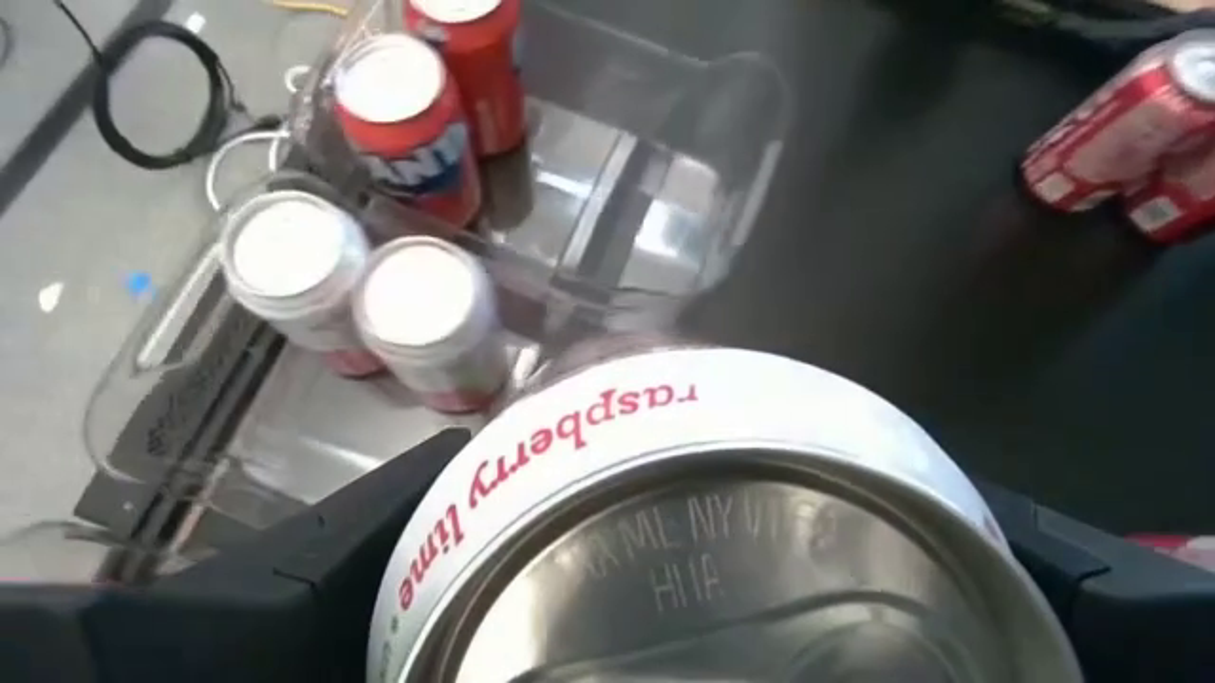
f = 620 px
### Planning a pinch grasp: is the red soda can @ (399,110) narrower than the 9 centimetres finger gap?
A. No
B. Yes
B

